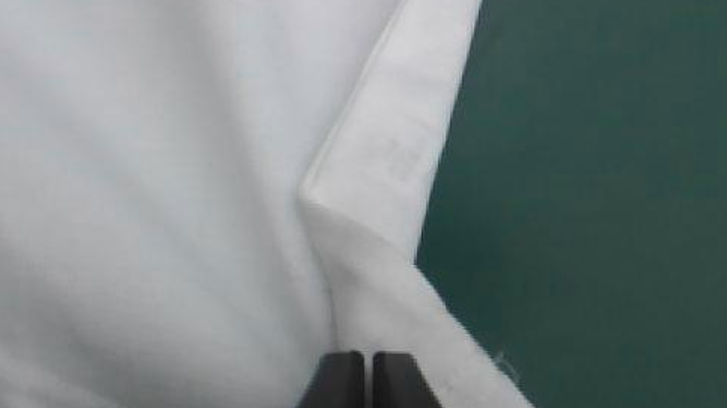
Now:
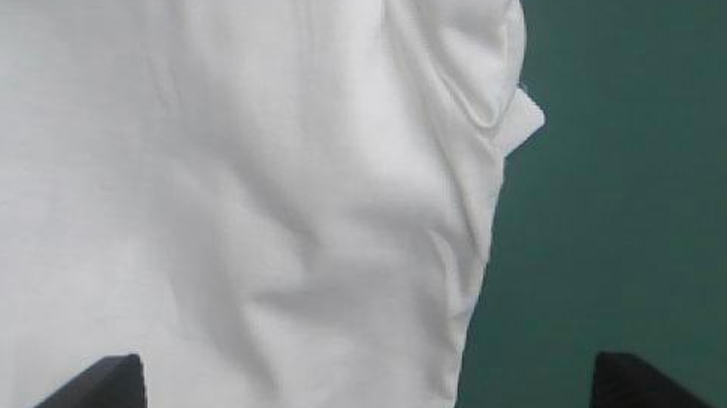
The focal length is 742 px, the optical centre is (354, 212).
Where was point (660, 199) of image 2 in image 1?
out of view
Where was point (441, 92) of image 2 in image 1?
out of view
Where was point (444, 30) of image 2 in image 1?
out of view
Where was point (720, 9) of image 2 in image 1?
out of view
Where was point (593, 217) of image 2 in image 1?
out of view
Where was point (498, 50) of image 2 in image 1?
out of view
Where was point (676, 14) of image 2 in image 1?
out of view
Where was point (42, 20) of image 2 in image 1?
out of view
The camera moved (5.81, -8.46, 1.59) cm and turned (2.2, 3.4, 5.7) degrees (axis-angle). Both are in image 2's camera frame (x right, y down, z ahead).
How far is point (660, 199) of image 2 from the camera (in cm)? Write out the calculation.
In image 1: out of view, so can't triangulate
Estimated depth ≈ 26.6 cm
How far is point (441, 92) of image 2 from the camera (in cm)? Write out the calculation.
In image 1: out of view, so can't triangulate
Estimated depth ≈ 26.5 cm
